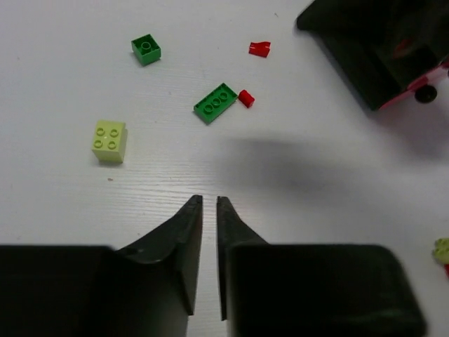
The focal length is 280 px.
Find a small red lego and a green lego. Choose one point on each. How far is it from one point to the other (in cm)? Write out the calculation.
Small red lego: at (245, 97), depth ≈ 41.5 cm
Green lego: at (212, 105), depth ≈ 40.7 cm
Difference across the image ≈ 5.1 cm
Depth difference = 41.5 - 40.7 = 0.8 cm
Straight-line distance = sqrt(difference across the image^2 + depth difference^2) = sqrt(5.1^2 + 0.8^2) = 5.2 cm
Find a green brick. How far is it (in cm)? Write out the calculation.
Pixel: (145, 48)
Edges: (140, 37), (152, 62)
Size in the image = sqrt((152 - 140)^2 + (62 - 37)^2) = 28 px
Actual size ≈ 3.9 cm
Distance from the camera = focal length * actual size / size in the image = 280 * 3.9 / 28 = 39.0 cm
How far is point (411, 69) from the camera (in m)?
0.37
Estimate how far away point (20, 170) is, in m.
0.34
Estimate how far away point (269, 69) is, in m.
0.46
